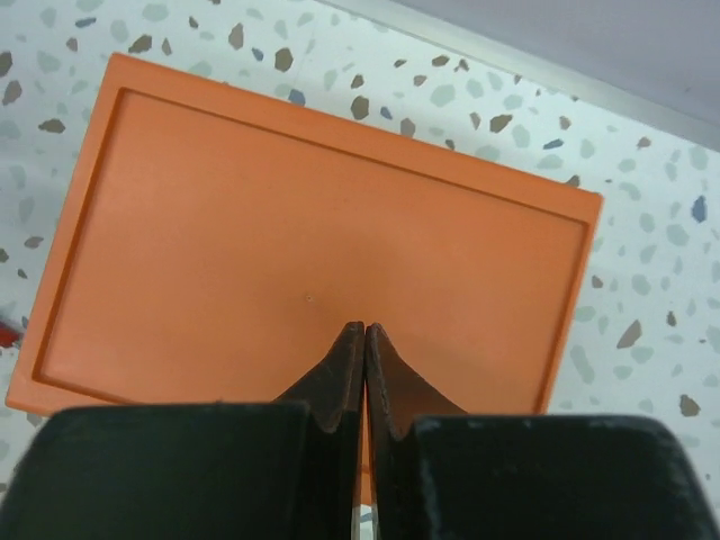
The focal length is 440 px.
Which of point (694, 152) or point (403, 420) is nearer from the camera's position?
point (403, 420)

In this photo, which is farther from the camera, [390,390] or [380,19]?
[380,19]

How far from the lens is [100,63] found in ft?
1.113

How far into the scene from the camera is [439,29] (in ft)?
1.166

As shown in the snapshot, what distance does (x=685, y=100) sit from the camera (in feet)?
1.171

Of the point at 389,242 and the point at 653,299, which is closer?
the point at 389,242

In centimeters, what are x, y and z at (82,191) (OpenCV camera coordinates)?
(-12.5, -3.7, 19.1)

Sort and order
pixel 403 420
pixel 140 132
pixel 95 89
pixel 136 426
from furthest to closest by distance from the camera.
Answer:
pixel 95 89, pixel 140 132, pixel 403 420, pixel 136 426

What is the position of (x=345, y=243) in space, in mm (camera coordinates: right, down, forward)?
(-10, -15, 199)

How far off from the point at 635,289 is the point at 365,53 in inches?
11.21

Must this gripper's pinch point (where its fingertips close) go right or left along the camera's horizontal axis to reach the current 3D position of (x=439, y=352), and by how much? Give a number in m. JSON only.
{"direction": "right", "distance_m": 0.033}

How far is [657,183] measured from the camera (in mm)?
353

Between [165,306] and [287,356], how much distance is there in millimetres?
58

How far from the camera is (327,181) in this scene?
199 millimetres

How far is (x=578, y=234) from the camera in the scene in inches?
8.10

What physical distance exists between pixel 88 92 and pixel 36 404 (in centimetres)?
25.9

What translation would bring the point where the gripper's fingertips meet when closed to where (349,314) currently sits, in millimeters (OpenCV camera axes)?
(-7, -1, 50)

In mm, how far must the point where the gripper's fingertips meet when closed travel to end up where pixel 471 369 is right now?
76

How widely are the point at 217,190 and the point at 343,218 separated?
57 mm

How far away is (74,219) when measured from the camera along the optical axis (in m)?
0.190

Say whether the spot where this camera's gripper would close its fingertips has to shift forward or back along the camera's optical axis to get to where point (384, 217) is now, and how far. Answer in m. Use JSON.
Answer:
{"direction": "forward", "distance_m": 0.051}

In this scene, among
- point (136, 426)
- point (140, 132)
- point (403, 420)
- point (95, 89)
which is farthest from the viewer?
point (95, 89)

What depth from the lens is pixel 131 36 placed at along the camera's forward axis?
0.341 meters

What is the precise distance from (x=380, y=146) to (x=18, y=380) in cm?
18.7

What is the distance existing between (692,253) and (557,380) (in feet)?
0.495

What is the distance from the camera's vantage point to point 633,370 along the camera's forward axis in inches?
13.73

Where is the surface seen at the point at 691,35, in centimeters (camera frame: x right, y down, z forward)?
(21.9, -16.4, 29.7)
